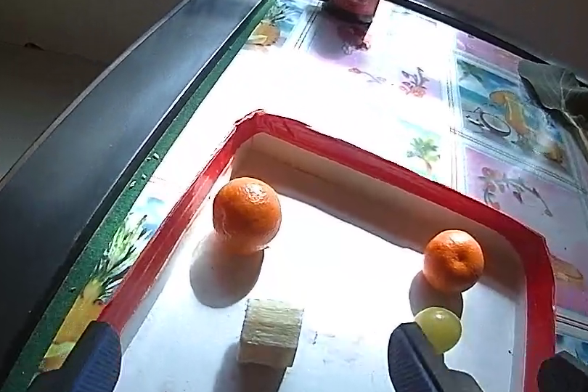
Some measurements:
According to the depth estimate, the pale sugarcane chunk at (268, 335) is 179 mm from the camera.
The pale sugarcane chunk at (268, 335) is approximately 23 mm in width.
